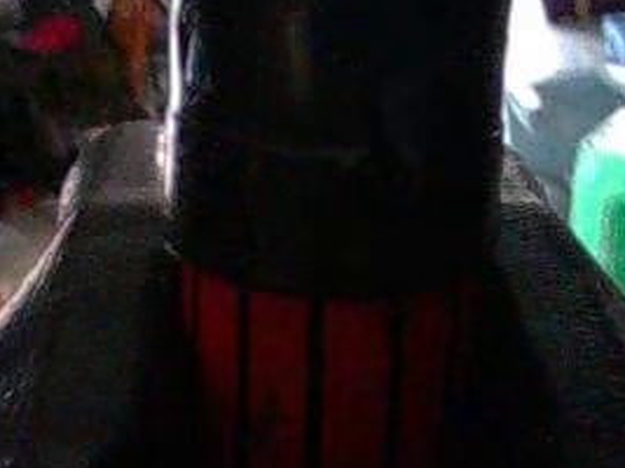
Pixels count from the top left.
**Can you estimate how far the spot at (481, 370) is from the spot at (214, 354), in mm?**
About 17 mm, straight-line.

**From where this photo was taken, how far away is the spot at (490, 300), in mm?**
66 mm or so.

**please estimate depth for the spot at (513, 319)
I need it in mm.**
That's 64 mm.

**The spot at (481, 370) is how far from the camera, in mm?**
66 mm or so.

**If I'm looking through this camera, how far away is the spot at (158, 251), in mm?**
Maybe 68 mm.

**Report the depth value at the spot at (415, 279). I need it in mm.**
It's about 62 mm away.

**Compute the depth of the spot at (214, 354) in camera coordinates. I need it in mm.**
It's roughly 64 mm from the lens.

**what depth is the spot at (607, 303) at
I need it in mm.**
Roughly 67 mm from the viewpoint.

